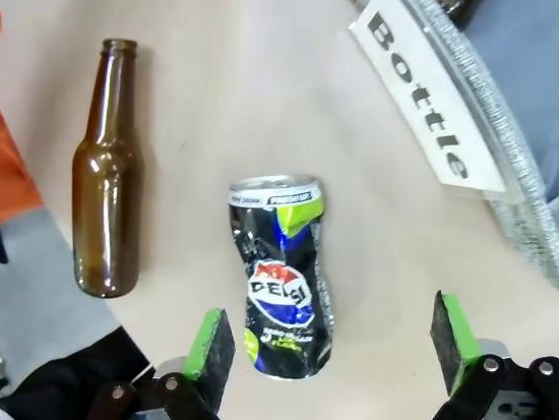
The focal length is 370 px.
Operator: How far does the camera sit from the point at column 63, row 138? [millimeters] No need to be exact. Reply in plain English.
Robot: Depth: 277 millimetres.
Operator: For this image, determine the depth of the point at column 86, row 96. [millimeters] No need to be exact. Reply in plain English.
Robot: It's roughly 260 millimetres from the lens.
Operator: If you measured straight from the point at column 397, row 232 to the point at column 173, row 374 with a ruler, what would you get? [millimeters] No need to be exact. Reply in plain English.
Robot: I'd say 175 millimetres.
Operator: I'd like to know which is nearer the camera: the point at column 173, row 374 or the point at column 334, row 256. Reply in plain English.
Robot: The point at column 173, row 374, I think.
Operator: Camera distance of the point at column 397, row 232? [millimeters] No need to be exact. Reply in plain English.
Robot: 232 millimetres from the camera.
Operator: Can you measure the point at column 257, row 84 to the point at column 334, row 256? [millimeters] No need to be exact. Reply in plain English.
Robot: Roughly 124 millimetres in a straight line.
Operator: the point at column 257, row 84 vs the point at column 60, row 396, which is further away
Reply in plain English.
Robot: I think the point at column 60, row 396.
